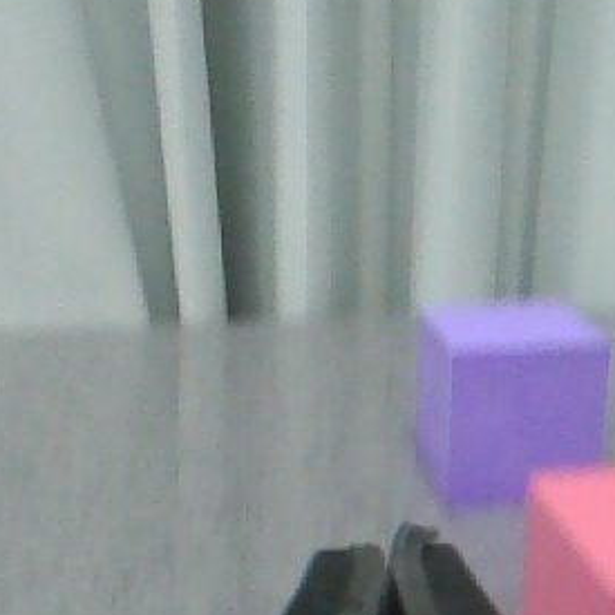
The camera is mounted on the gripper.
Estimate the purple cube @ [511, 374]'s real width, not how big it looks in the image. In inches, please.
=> 3.0
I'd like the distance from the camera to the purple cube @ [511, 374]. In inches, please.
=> 15.8
